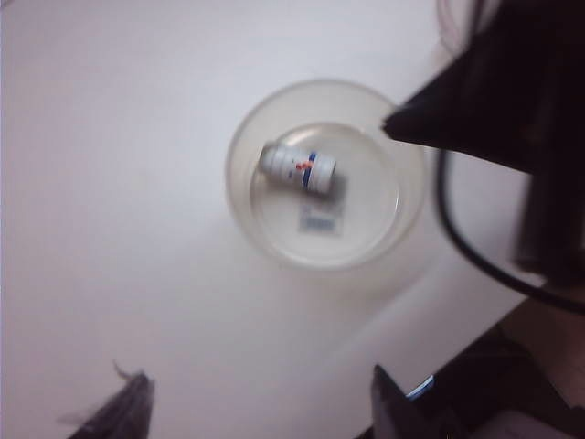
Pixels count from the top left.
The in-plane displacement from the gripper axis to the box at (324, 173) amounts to 1.1 in to the right and 2.2 in down.
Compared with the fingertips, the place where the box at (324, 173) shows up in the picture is higher.
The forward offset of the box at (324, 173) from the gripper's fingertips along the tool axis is 10.2 in.
